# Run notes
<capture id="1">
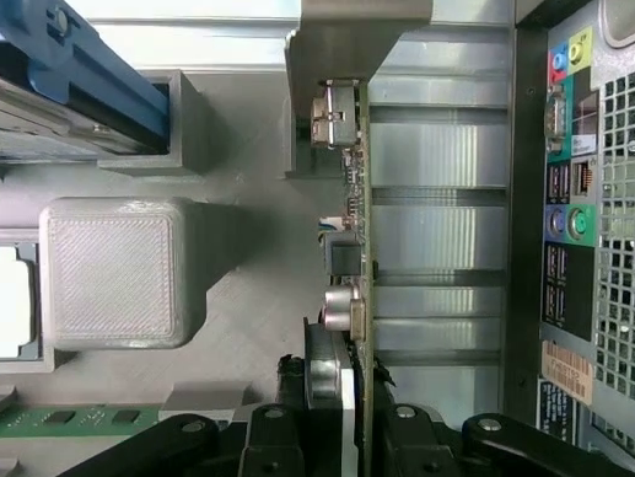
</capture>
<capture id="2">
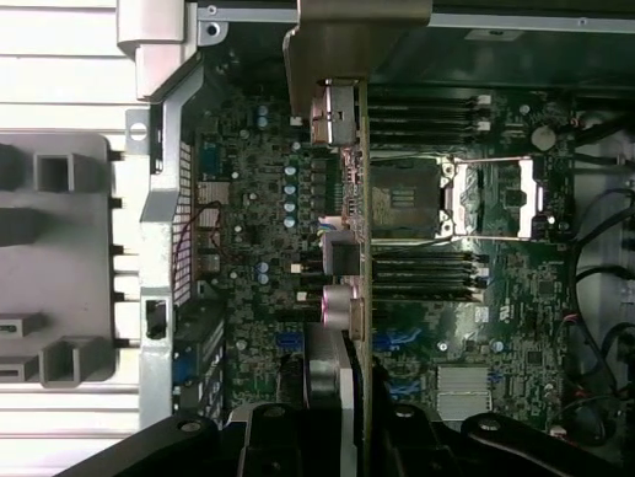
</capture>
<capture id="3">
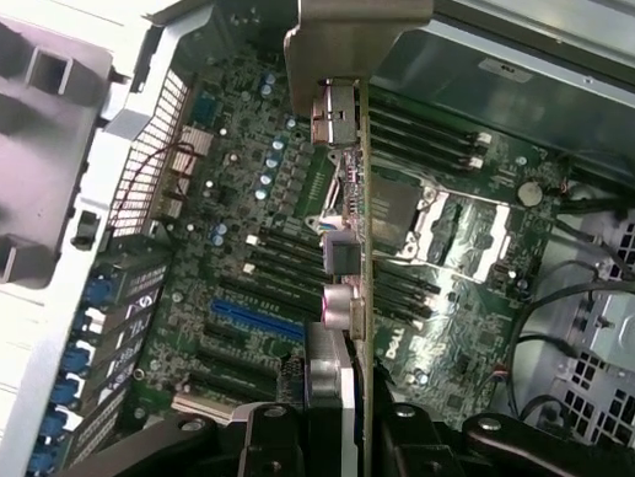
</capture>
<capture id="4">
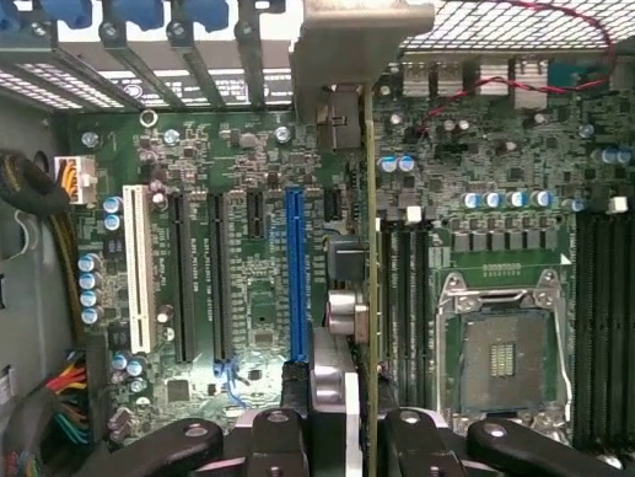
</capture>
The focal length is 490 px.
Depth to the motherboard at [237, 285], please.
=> 26.1 cm
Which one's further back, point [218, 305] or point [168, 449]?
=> point [218, 305]
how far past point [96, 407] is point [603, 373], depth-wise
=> 4.6 cm
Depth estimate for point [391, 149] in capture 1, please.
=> 23.4 cm
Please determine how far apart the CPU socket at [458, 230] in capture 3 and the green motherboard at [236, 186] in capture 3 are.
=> 18.2 cm
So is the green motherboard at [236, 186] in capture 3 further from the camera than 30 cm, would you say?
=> yes
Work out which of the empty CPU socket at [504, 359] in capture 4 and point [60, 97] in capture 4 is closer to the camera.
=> point [60, 97] in capture 4
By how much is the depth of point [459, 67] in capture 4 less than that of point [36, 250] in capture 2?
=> 15.2 cm
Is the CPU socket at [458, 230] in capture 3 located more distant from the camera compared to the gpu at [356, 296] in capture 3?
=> yes
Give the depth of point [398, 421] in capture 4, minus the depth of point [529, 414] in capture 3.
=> -29.7 cm
